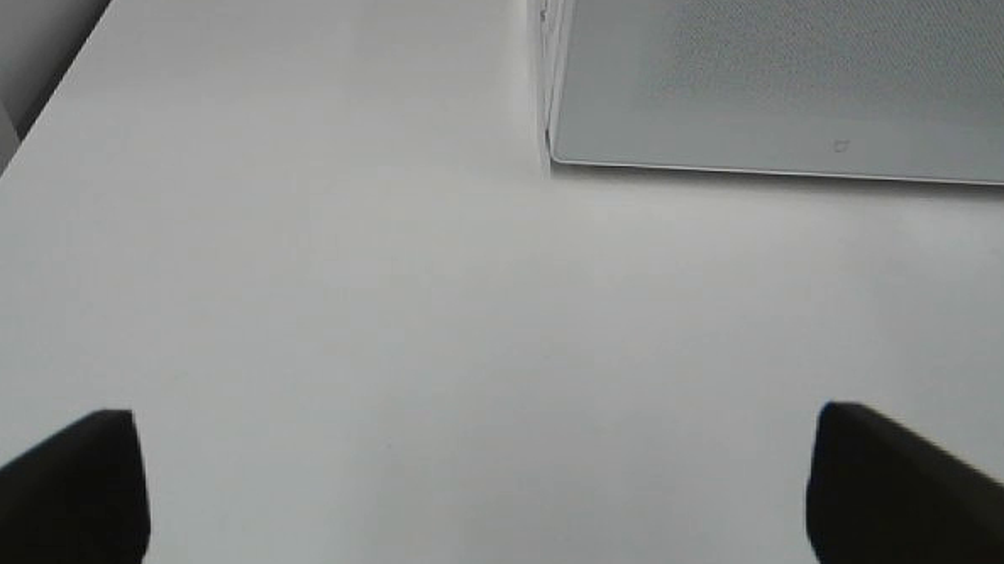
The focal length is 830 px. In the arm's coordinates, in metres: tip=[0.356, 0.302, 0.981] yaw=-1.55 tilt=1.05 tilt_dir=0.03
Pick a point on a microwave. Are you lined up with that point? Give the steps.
Microwave: at (791, 36)
Spot straight below the gripper: below the image
Offset right in the image ≈ 0.165 m
Offset up in the image ≈ 0.316 m
Image right, in the arm's axes = (cos(yaw), sin(yaw)) = (cos(-1.55), sin(-1.55)) = (0.021, -1.000)
Image up, in the arm's axes = (-sin(yaw), cos(yaw)) = (1.000, 0.021)
Move = offset right × image right + offset up × image up = 0.165 × (0.021, -1.000) + 0.316 × (1.000, 0.021) = (0.319, -0.158) m
Goal = tip + move = (0.356, 0.302) + (0.319, -0.158) = (0.675, 0.144) m
Length of the move = √(0.319² + (-0.158)²) = 0.356 m
Lined up (within 0.02 m)? 0.356 ≥ 0.02, so no
